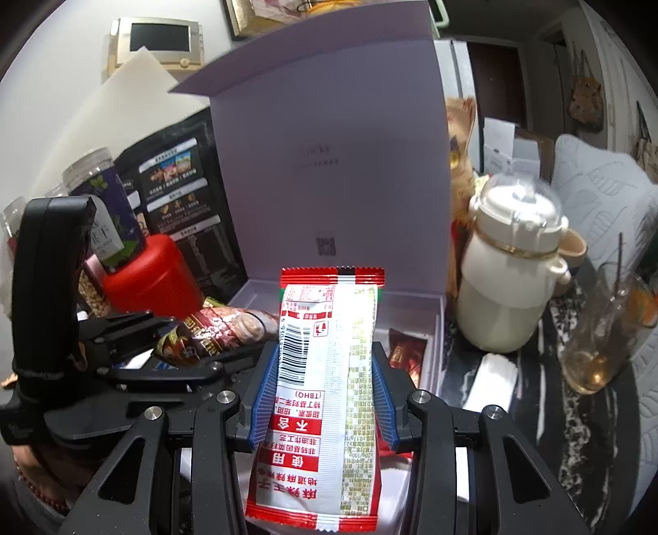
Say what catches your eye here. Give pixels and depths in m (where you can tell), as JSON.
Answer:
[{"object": "glass", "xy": [600, 337]}, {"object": "box", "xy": [411, 296], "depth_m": 0.224}, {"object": "small red packet", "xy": [405, 354], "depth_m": 0.224}, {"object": "white lidded jug", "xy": [510, 280], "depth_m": 0.154}, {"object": "purple-labelled jar", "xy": [107, 205]}]

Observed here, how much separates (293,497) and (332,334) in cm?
7.8

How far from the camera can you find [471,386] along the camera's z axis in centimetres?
18.8

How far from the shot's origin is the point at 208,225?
0.278 metres

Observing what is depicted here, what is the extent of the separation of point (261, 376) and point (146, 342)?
0.361 ft

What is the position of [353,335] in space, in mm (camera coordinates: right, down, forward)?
(14, 25, 115)

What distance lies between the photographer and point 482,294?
0.180 meters

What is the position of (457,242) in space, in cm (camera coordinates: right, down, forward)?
(11.8, -3.4, 20.1)

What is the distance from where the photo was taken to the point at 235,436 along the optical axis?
6.2 centimetres

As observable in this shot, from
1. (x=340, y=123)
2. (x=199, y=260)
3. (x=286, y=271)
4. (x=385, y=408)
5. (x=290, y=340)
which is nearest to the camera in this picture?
(x=385, y=408)

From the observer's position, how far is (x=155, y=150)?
0.748ft

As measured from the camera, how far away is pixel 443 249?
0.627 feet

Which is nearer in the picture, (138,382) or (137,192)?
(138,382)

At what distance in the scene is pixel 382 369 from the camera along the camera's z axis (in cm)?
9.5

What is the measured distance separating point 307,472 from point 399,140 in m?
0.208

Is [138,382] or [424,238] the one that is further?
[424,238]

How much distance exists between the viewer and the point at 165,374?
0.099 metres

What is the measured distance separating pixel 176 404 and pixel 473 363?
9.53 inches
